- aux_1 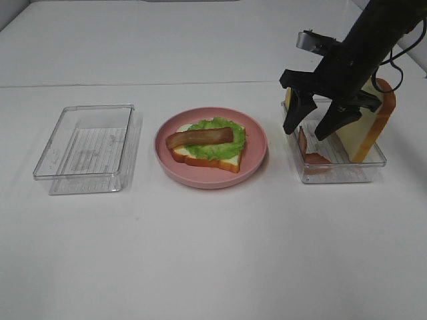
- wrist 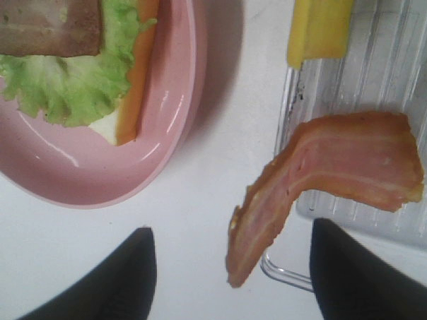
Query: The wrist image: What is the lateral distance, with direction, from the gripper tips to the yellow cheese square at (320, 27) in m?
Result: Right by 0.038 m.
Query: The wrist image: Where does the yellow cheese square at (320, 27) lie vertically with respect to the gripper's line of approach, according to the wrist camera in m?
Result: Up by 0.070 m.
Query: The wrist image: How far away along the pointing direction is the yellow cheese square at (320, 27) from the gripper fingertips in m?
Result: Approximately 0.048 m.
